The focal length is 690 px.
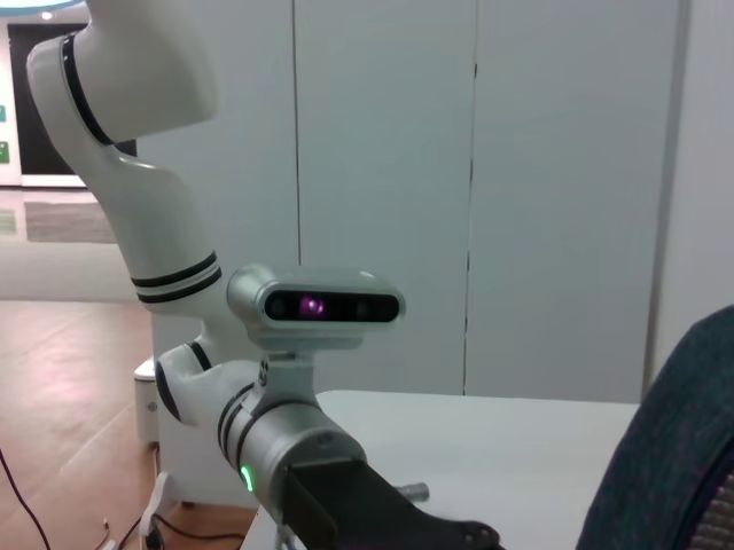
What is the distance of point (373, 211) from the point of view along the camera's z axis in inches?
57.46

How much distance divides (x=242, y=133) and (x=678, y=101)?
2.809 feet

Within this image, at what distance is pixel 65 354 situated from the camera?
2.83m

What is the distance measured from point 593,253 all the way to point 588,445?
31.70 inches

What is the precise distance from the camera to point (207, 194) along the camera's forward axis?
1.53m

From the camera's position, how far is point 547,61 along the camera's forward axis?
51.36 inches

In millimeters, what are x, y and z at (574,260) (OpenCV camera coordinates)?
(396, -33, 1388)

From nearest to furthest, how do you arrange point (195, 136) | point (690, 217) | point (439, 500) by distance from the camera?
point (439, 500)
point (690, 217)
point (195, 136)

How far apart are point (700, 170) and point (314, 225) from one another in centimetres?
75.1

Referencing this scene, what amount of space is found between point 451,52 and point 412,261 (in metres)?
0.43

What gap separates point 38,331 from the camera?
10.087 feet

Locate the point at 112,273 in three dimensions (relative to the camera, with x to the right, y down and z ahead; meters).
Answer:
(-1.450, -0.023, 3.868)

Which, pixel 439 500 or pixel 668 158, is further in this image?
pixel 668 158

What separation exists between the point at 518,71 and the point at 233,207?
661 mm

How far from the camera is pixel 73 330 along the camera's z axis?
310.9 cm

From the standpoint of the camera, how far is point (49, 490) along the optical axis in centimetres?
186.0

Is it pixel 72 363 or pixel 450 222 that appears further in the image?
pixel 72 363

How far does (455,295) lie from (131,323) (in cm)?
219.5

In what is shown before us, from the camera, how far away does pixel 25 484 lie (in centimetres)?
188.8

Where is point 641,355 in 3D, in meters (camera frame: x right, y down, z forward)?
(0.534, 0.157, 1.402)

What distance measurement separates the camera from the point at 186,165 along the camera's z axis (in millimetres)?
1521

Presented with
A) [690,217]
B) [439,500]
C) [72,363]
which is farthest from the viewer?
[72,363]
